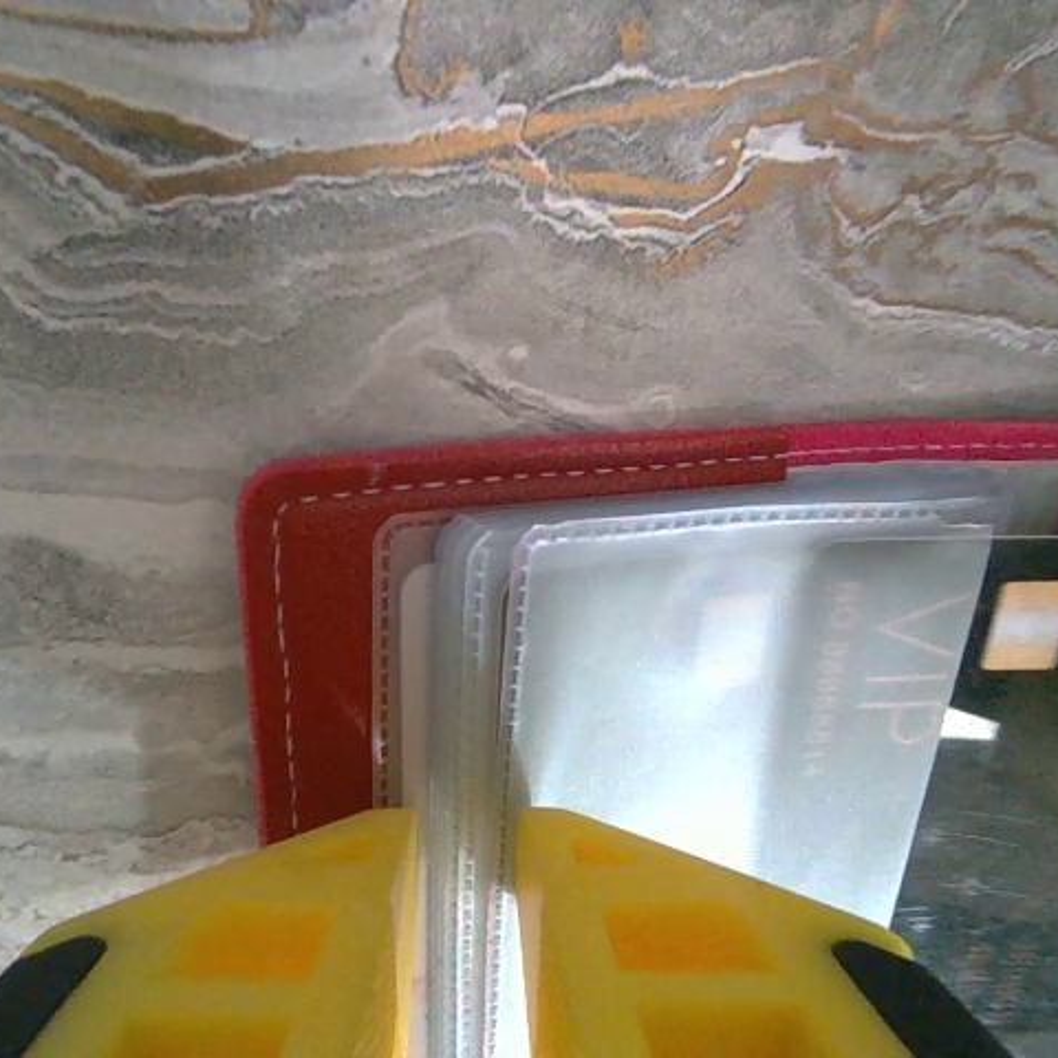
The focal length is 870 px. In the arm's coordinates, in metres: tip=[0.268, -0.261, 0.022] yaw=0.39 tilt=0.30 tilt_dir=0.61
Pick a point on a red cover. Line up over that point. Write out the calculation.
Red cover: pixel (316, 640)
Going straight down, the gripper lands at: (465, 855)
Error right in the image ≈ -0.013 m
Error up in the image ≈ 0.026 m
Image right, in the arm's axes = (cos(yaw), sin(yaw)) = (cos(0.39), sin(0.39)) = (0.925, 0.380)
Image up, in the arm's axes = (-sin(yaw), cos(yaw)) = (-0.380, 0.925)
Move = error right · image right + error up · image up = -0.013 · (0.925, 0.380) + 0.026 · (-0.380, 0.925) = (-0.022, 0.019) m
New position = tip + move = (0.268, -0.261) + (-0.022, 0.019) = (0.246, -0.242) m
Length of the move = √((-0.022)² + 0.019²) = 0.029 m
Lined up before moving (within 0.02 m)? 0.029 ≥ 0.02, so no
